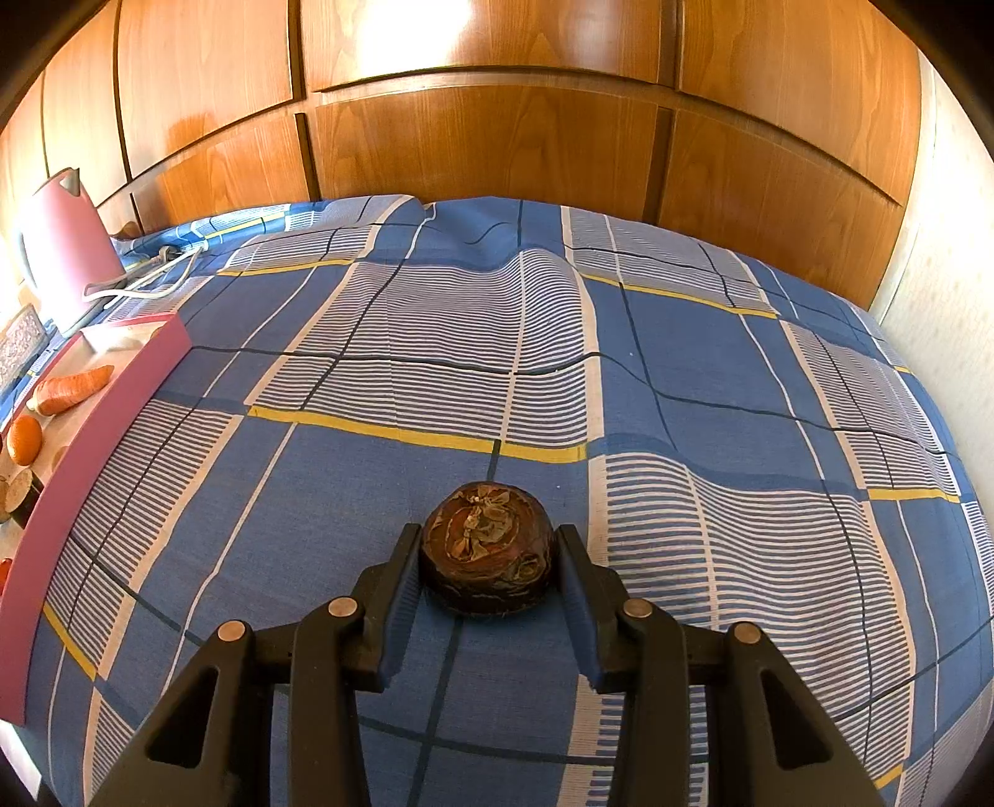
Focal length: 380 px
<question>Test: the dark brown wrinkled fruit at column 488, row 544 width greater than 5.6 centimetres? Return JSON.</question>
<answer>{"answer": false}</answer>
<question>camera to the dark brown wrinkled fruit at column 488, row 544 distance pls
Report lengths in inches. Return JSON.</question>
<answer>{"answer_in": 4.1}</answer>
